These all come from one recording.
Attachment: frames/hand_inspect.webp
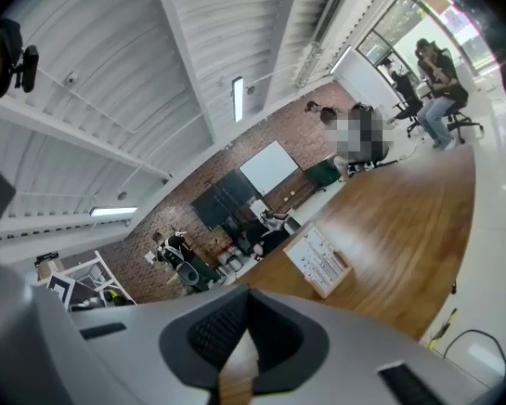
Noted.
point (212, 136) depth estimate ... 3.26 meters
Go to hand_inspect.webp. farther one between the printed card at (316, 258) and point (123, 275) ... Point (123, 275)
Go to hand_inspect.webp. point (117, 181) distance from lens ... 2.10 meters
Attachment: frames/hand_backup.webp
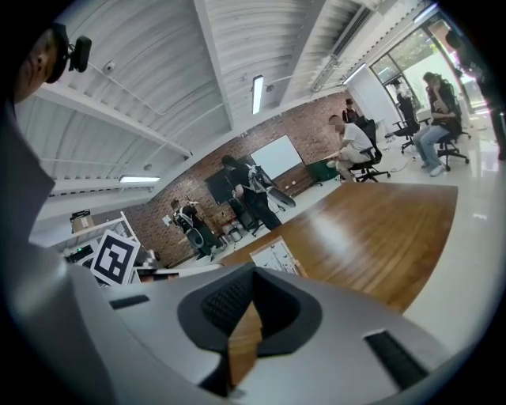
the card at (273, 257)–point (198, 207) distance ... 3.65 meters
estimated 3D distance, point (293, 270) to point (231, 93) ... 3.13 meters
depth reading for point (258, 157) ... 3.08 meters
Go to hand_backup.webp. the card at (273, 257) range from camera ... 0.27 meters
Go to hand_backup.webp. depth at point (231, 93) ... 2.04 meters
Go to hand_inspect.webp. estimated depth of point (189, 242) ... 3.34 meters
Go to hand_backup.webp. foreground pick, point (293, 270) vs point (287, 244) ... Point (293, 270)
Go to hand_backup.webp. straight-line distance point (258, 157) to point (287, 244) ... 2.94 meters
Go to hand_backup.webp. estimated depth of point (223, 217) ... 3.29 meters
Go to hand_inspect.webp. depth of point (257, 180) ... 3.26 meters
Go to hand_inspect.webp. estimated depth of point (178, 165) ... 3.44 meters
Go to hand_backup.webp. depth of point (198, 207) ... 3.49 meters
